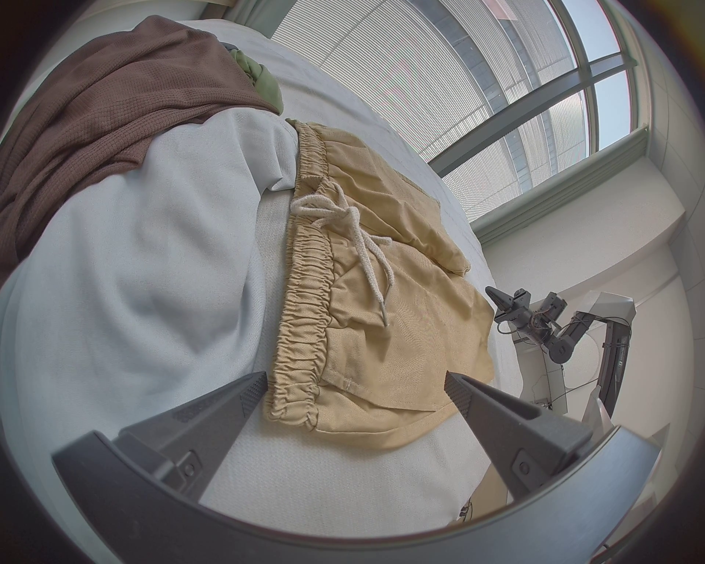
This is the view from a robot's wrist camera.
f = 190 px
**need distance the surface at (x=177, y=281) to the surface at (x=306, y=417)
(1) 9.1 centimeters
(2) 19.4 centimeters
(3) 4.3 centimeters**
1

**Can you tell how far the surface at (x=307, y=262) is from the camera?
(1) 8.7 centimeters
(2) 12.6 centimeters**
2

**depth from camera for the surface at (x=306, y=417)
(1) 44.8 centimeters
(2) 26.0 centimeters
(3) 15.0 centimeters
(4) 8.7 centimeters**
4

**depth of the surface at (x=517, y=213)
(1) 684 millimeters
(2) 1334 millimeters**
2

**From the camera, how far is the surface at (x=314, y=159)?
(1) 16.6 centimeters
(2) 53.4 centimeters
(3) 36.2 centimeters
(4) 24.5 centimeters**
1

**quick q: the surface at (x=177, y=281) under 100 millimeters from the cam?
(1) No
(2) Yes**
2

